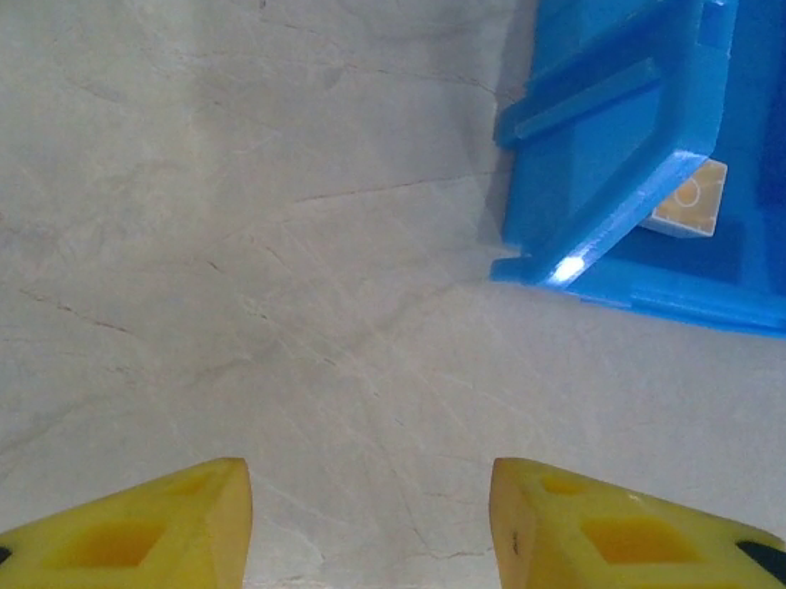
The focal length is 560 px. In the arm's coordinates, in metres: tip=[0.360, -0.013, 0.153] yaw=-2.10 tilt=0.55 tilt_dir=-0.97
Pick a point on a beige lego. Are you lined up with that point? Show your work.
Beige lego: at (688, 201)
Going straight down, the gripper lands at: (284, 378)
Error right in the image ≈ 0.166 m
Error up in the image ≈ 0.071 m
Image right, in the arm's axes = (cos(yaw), sin(yaw)) = (cos(-2.10), sin(-2.10)) = (-0.505, -0.863)
Image up, in the arm's axes = (-sin(yaw), cos(yaw)) = (0.863, -0.505)
Move = error right × image right + error up × image up = 0.166 × (-0.505, -0.863) + 0.071 × (0.863, -0.505) = (-0.023, -0.179) m
New position = tip + move = (0.360, -0.013) + (-0.023, -0.179) = (0.337, -0.192) m
Length of the move = √((-0.023)² + (-0.179)²) = 0.180 m
Lined up (within 0.02 m)? 0.180 ≥ 0.02, so no
